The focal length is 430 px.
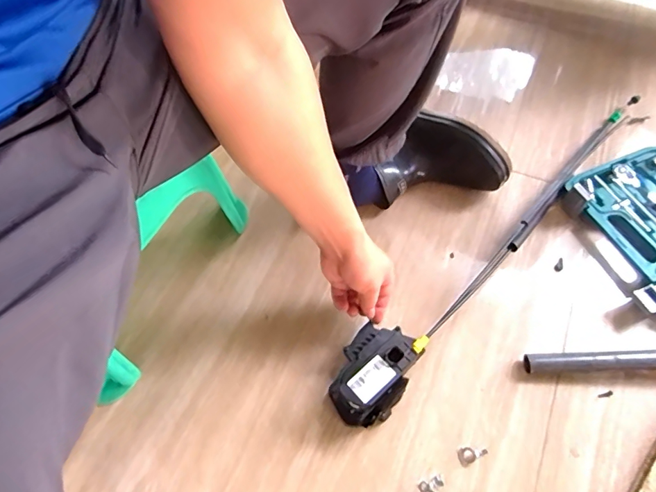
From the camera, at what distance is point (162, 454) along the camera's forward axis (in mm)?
533

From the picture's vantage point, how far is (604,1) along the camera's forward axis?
1.03m

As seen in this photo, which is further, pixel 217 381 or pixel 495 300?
pixel 495 300

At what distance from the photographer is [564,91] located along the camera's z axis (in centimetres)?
84.9

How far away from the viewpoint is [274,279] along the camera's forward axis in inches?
25.73

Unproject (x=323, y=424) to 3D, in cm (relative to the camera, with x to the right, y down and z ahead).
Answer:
(-0.7, 22.4, 54.1)

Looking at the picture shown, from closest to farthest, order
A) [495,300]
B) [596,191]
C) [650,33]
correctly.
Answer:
[495,300], [596,191], [650,33]

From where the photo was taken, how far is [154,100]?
35.5cm

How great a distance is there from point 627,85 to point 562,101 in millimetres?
132

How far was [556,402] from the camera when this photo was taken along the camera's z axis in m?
0.56

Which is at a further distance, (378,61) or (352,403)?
(352,403)

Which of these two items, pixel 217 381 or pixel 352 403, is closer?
pixel 352 403

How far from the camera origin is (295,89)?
35.2 centimetres

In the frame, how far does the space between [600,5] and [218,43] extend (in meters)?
1.09

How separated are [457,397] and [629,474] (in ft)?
0.68

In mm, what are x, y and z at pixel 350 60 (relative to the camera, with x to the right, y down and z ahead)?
(22, -190, 446)

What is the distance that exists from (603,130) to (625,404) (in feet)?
1.57

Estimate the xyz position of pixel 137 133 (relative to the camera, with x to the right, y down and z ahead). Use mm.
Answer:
(-157, -92, 353)

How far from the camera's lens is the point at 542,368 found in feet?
1.83

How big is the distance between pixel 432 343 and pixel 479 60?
95.7 cm

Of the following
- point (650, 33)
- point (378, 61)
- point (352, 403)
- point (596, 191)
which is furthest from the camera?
point (650, 33)

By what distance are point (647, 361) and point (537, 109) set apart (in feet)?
1.55

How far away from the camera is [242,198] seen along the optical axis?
729 mm
